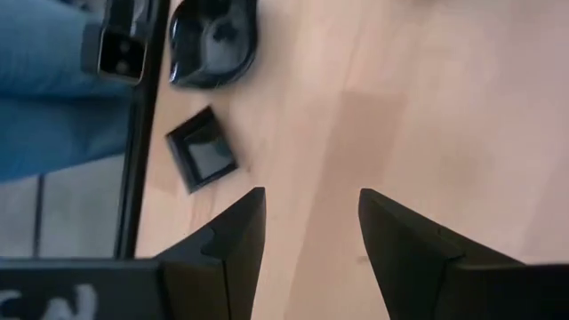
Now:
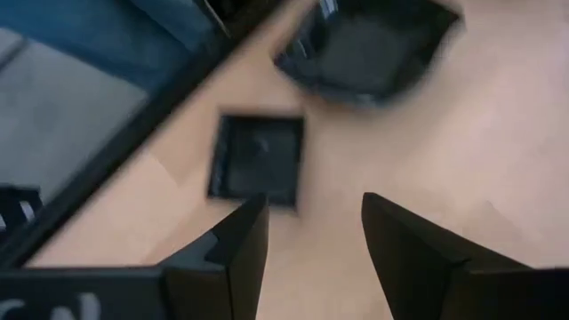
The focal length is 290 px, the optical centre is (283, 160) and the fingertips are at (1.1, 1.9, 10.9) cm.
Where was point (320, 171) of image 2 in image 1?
[243, 134]
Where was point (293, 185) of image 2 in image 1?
[231, 153]
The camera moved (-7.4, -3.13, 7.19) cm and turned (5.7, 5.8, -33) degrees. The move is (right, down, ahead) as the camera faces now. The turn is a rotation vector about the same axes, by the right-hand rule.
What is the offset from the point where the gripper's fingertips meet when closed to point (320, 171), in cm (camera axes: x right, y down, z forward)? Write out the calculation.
Match in image 1: (243, 134)
Lens distortion: small
Without the rotation = (243, 134) rotated by (-5.7, -5.8, 33) degrees = (227, 135)
Disparity in x = 227 - 320 = -93 px
Pixels from centre = 227 - 283 = -56 px
Depth = (focal length * move right - pixels from centre * move ahead) / disparity = (290 * (-7.4) - (-56) * 7.19) / (-93) = (-2146 - (-402.64)) / (-93) = -1743.36 / (-93) = 18.7 cm
Right of the camera = (x - centre x) * depth / focal length = (320 - 283) * 18.7 / 290 = 2.4 cm
Down from the camera = (y - centre y) * depth / focal length = (171 - 160) * 18.7 / 290 = 0.7 cm
Offset = (right, down, depth) - fingertips = (2.4, 0.7, 18.7) - (1.1, 1.9, 10.9) = (1.3, -1.2, 7.8) cm
Is that point where the fingertips would close? no
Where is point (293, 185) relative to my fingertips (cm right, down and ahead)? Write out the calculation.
Match in image 1: (231, 153)
Lens distortion: small
Without the rotation = (231, 153) rotated by (-5.7, -5.8, 33) degrees = (206, 144)
Disparity in x = 206 - 293 = -87 px
Pixels from centre = 206 - 283 = -77 px
Depth = (focal length * move right - pixels from centre * move ahead) / disparity = (290 * (-7.4) - (-77) * 7.19) / (-87) = (-2146 - (-553.63)) / (-87) = -1592.37 / (-87) = 18.3 cm
Right of the camera = (x - centre x) * depth / focal length = (293 - 283) * 18.3 / 290 = 0.6 cm
Down from the camera = (y - centre y) * depth / focal length = (185 - 160) * 18.3 / 290 = 1.6 cm
Offset = (right, down, depth) - fingertips = (0.6, 1.6, 18.3) - (1.1, 1.9, 10.9) = (-0.5, -0.3, 7.4) cm
Is that point where the fingertips would close? no
